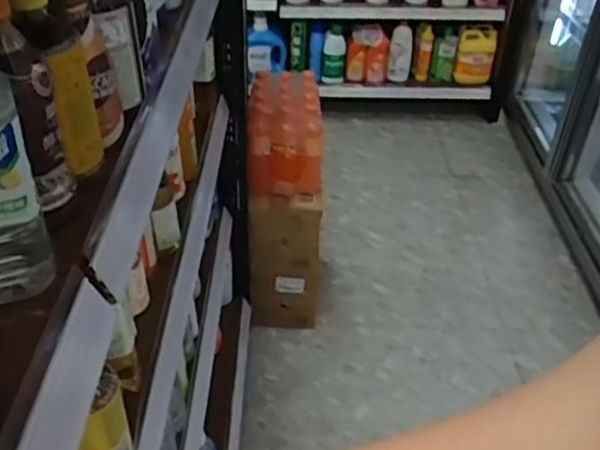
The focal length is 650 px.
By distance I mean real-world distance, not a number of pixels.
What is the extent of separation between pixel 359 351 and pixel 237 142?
0.765 meters

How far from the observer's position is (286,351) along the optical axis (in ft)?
6.220

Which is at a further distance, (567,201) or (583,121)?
(583,121)

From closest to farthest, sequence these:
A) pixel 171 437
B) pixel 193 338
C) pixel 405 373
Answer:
pixel 171 437 → pixel 193 338 → pixel 405 373

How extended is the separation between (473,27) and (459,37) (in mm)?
184

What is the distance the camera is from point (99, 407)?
1.980 feet

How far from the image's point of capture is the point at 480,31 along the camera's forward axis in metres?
2.622

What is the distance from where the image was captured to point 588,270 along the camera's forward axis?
2043 mm

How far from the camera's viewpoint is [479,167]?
2.694 meters

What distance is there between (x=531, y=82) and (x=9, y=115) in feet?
8.045

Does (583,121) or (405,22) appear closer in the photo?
(583,121)

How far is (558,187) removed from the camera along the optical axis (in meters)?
2.065

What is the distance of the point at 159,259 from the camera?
0.935 meters

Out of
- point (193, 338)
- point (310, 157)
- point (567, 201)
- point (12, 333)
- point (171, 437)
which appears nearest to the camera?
point (12, 333)

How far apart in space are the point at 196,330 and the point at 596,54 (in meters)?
1.682

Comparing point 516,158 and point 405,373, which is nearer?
point 405,373

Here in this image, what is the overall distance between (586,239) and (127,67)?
176.4cm

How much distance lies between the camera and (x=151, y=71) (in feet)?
2.338

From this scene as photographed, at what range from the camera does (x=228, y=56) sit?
138.4 centimetres

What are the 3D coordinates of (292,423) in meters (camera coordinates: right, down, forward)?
(-0.020, 0.533, 1.740)

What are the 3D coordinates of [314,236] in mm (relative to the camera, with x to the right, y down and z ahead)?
(40, 31, 1808)

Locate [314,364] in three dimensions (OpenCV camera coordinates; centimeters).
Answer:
(4.1, 40.6, 188.4)

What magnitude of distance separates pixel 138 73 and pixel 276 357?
4.397 ft
